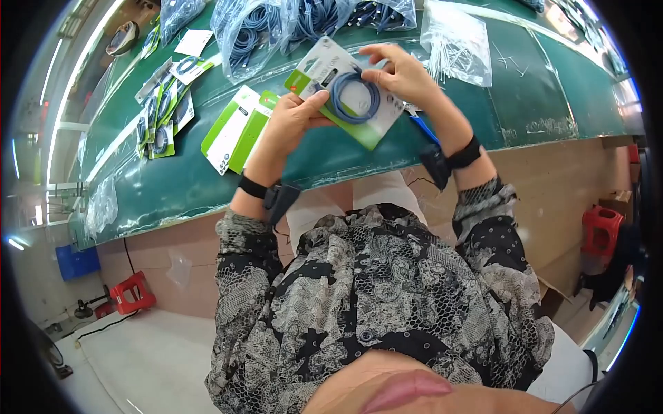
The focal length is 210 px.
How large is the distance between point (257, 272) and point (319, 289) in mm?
129

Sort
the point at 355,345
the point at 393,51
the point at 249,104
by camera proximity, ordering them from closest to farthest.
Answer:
the point at 355,345 < the point at 393,51 < the point at 249,104

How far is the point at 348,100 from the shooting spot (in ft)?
0.958

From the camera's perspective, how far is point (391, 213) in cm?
47.7

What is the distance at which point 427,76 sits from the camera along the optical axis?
0.721 ft

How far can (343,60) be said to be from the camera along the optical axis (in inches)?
10.27

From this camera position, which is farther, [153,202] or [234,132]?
[153,202]

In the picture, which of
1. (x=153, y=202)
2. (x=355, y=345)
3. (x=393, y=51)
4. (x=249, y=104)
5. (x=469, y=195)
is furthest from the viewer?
(x=153, y=202)

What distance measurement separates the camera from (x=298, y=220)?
0.631 metres

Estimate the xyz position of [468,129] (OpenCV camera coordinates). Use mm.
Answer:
(191, -102, 236)

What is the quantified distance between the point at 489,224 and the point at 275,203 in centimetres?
32.9

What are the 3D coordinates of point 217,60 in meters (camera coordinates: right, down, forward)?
(-0.321, -0.405, 0.437)

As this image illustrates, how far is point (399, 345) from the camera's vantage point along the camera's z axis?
147 millimetres

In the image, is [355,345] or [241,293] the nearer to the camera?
[355,345]

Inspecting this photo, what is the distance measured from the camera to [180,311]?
1.550m

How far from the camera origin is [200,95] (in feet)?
1.501

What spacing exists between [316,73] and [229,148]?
0.264 meters

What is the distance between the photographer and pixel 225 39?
0.364 meters

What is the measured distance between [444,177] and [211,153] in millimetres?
478

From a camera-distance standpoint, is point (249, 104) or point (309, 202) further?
point (309, 202)

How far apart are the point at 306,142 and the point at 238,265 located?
29.5cm

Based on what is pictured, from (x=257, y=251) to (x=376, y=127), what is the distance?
284mm

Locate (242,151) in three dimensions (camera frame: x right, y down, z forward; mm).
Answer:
(-184, -107, 413)
